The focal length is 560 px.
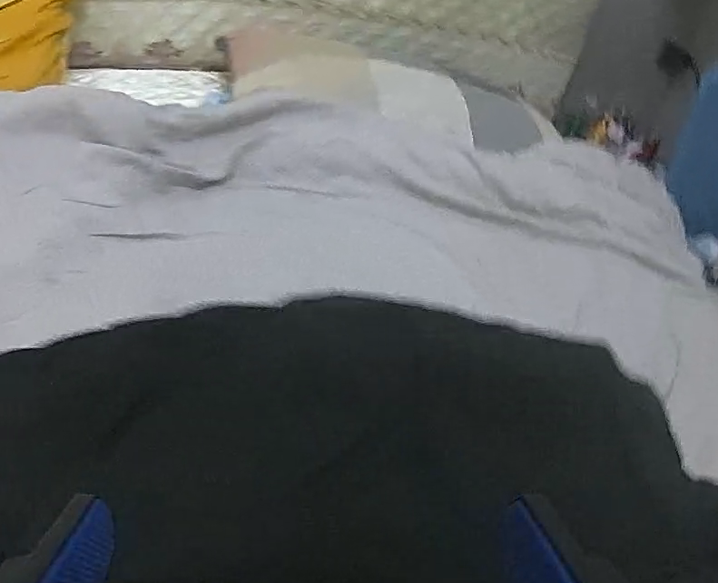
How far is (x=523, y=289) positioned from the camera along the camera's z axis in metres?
0.65

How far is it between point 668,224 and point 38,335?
3.356 ft

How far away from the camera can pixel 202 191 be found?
2.049ft

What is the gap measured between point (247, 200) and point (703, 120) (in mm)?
928

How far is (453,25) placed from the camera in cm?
110.8

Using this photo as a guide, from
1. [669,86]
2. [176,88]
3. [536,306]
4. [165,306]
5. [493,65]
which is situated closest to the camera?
[165,306]

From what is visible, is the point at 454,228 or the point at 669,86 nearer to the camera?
the point at 454,228

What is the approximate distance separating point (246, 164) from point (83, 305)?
292 millimetres

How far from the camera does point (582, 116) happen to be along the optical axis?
136.6cm

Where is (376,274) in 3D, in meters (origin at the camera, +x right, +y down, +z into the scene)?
(0.019, -0.019, 0.606)

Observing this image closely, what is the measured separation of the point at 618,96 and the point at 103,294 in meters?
1.43

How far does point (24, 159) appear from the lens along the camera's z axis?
0.52 metres

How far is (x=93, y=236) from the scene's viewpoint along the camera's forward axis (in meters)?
0.51

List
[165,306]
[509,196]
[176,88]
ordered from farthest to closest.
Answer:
[176,88] > [509,196] > [165,306]

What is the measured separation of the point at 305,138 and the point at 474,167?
239mm

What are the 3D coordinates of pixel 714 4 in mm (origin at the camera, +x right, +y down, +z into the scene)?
(1017, -833, 1188)

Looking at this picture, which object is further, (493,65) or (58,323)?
(493,65)

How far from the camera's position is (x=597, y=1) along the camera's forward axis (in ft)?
3.76

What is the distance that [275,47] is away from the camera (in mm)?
906

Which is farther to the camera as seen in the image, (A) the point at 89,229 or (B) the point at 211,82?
(B) the point at 211,82

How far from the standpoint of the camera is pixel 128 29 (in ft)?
3.02

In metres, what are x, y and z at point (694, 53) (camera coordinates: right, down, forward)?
(0.973, -0.704, 1.291)

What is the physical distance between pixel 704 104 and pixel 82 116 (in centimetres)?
109.0
